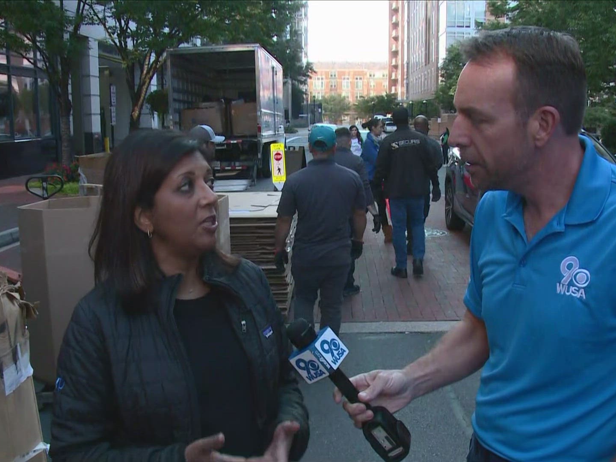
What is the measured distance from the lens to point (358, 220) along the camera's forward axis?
18.5ft

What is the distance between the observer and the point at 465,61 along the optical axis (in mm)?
1839

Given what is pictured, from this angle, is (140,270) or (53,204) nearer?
(140,270)

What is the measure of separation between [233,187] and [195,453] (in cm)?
1447

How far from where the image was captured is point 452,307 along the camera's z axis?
7.05 meters

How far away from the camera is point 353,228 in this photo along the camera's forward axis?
5710mm

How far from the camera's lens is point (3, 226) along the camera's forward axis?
436 inches

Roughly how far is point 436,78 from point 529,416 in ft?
258

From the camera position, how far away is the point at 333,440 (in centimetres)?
425

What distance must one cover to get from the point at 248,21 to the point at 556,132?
1569cm

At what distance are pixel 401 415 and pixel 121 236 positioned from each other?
3.13m

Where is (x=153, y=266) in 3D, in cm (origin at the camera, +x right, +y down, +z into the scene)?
(-45, 10, 198)

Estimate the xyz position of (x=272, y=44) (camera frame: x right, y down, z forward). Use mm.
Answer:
(-1218, -6454, 23318)

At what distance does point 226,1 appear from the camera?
47.9 ft

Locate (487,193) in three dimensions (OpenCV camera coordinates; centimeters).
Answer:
(56, -12, 209)

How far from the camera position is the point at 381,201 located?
9.33 m

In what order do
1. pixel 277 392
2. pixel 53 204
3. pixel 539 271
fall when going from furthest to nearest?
pixel 53 204 → pixel 277 392 → pixel 539 271

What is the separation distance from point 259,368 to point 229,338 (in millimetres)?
124

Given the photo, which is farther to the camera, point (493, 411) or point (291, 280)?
point (291, 280)

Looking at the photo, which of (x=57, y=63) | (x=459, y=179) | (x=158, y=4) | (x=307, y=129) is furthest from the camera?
(x=307, y=129)

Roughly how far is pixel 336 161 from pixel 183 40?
8.64m

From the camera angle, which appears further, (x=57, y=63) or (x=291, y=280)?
(x=57, y=63)

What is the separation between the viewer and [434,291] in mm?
7697
